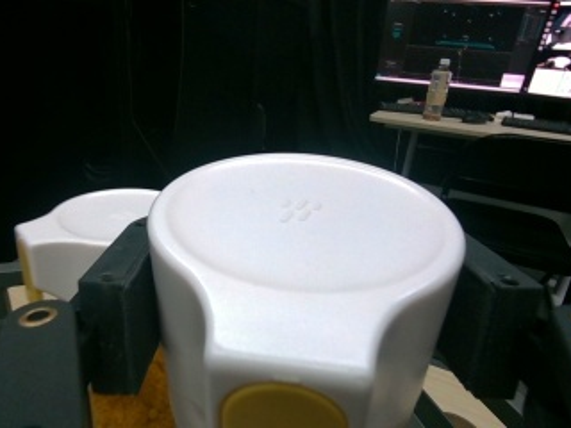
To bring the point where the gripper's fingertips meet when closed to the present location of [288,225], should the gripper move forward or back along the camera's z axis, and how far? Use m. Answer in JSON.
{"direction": "back", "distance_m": 0.031}

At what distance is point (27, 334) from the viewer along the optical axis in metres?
0.060

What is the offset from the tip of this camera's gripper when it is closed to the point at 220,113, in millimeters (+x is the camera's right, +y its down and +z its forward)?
(-294, -459, 1612)

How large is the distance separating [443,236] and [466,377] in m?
0.029

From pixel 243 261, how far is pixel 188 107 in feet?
5.410

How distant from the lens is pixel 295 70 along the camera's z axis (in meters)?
2.060

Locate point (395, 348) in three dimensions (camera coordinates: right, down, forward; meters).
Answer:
(0.018, 0.023, 0.067)

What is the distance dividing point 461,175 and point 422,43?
2.677ft

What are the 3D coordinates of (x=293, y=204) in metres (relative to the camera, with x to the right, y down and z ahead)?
(0.002, -0.002, 0.089)

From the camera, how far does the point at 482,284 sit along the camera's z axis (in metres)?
0.078

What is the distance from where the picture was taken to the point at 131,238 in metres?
0.086

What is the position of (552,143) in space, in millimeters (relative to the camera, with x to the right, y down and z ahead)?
(764, -203, 1175)

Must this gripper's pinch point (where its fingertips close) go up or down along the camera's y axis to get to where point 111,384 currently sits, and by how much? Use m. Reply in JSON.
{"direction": "down", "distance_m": 0.027}

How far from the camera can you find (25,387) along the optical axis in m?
0.051

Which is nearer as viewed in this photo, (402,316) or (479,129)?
(402,316)

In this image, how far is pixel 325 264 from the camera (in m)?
0.073

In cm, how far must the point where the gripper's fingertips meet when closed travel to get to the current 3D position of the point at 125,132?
147.3

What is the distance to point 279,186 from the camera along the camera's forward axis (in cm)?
9.5

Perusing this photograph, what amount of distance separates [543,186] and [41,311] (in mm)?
1459

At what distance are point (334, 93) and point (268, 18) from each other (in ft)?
1.794

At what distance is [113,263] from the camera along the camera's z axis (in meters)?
0.075

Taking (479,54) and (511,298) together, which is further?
(479,54)

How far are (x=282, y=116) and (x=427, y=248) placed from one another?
208.4 cm

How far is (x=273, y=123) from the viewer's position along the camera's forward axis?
2053mm

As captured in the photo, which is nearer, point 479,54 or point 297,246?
point 297,246
